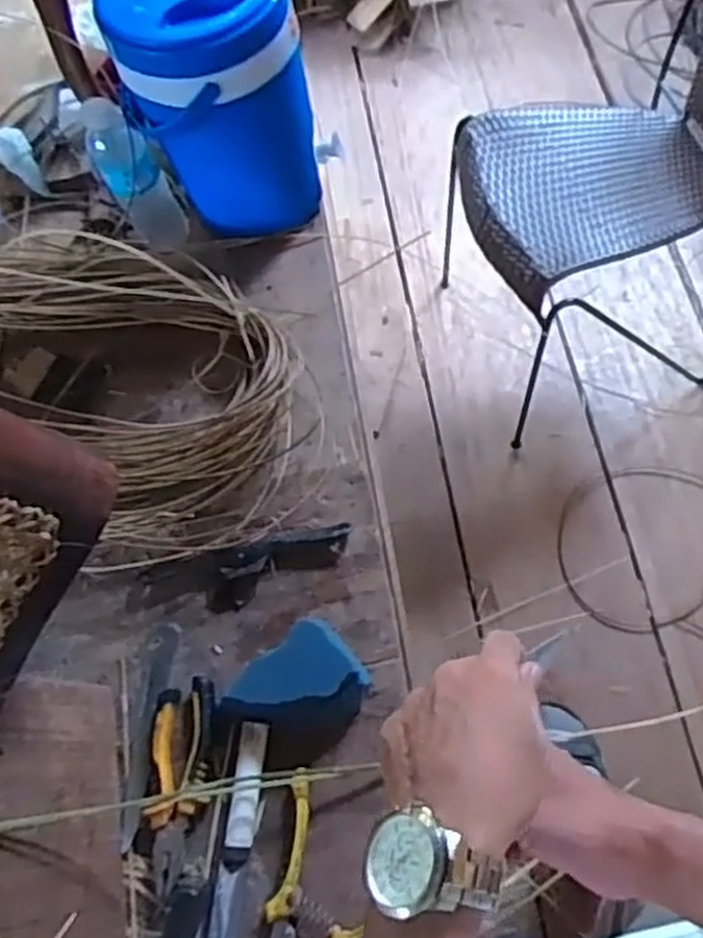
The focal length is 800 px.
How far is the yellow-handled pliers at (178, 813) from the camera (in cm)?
66.8
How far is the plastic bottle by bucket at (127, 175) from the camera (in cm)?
84.4
